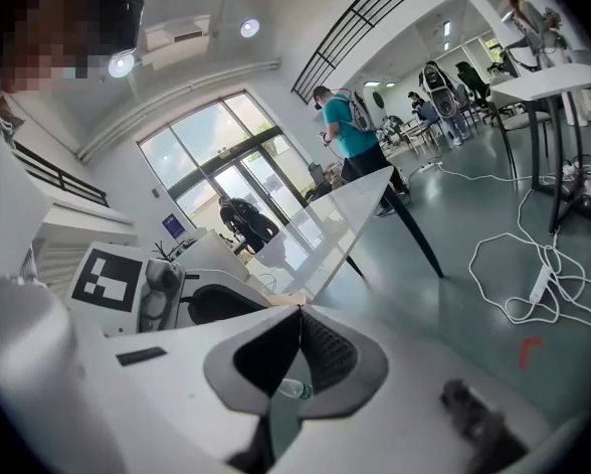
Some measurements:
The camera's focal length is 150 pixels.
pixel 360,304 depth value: 100.4cm
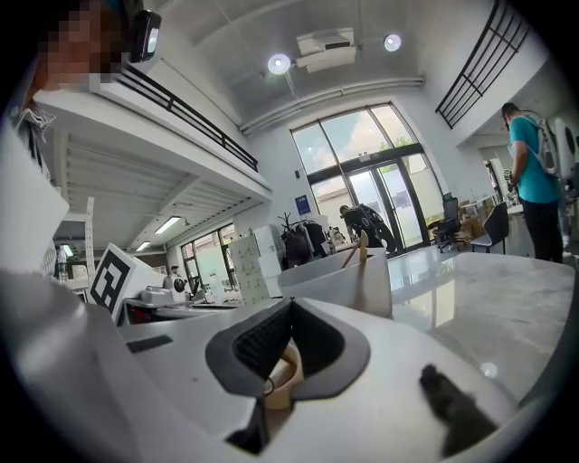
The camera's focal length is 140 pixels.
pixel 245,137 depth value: 379.9cm
